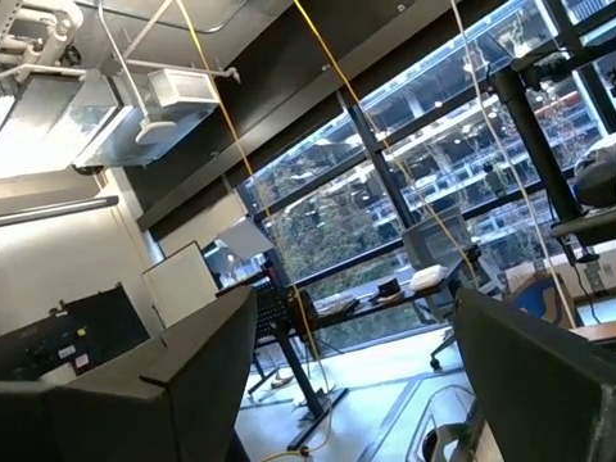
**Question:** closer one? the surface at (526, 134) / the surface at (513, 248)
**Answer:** the surface at (526, 134)

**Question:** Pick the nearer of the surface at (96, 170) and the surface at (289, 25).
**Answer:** the surface at (289, 25)

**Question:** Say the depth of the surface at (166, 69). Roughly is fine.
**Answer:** around 303 cm

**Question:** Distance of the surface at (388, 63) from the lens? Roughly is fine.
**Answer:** around 304 cm

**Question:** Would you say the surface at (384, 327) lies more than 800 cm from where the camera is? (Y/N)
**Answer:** N

